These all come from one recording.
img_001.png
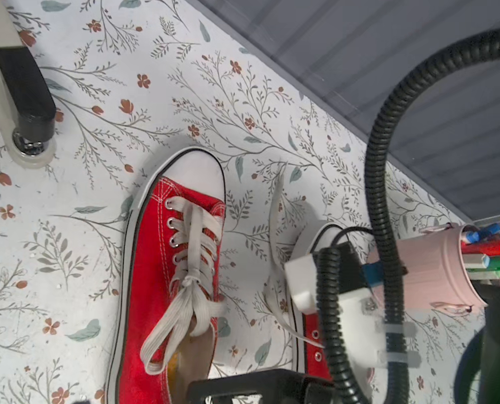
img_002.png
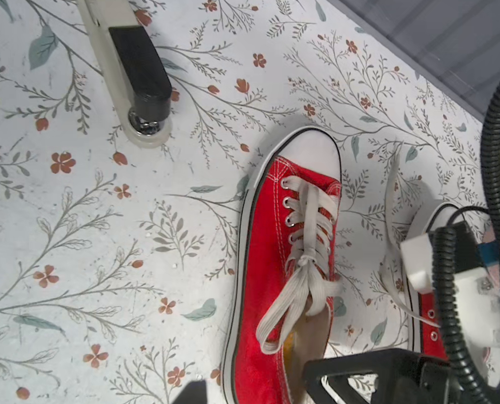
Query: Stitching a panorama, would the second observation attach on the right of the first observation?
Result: No.
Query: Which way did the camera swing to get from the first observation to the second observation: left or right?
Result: Left.
